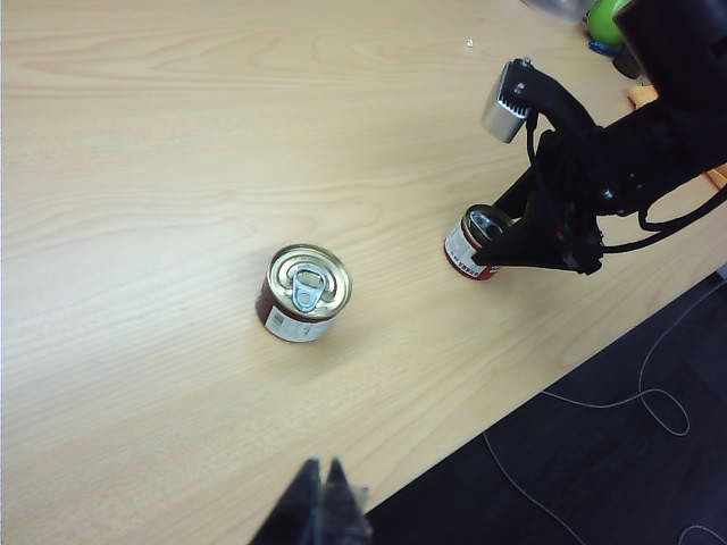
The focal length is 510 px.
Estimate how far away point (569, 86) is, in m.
0.763
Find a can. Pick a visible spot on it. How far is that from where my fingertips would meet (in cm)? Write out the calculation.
Where the fingertips would meet: pixel (322, 480), depth ≈ 9.5 cm
Can: pixel (307, 286), depth ≈ 31.4 cm
Forward = object depth - fingertip depth = 31.4 - 9.5 = 21.9 cm
Right of the fingertips ≈ -3.1 cm
Down from the fingertips ≈ -3.0 cm
Distance = sqrt(forward^2 + right^2 + down^2) = sqrt(21.9^2 + (-3.1)^2 + (-3.0)^2) = 22.3 cm
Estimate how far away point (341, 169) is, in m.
0.458
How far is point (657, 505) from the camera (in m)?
1.438
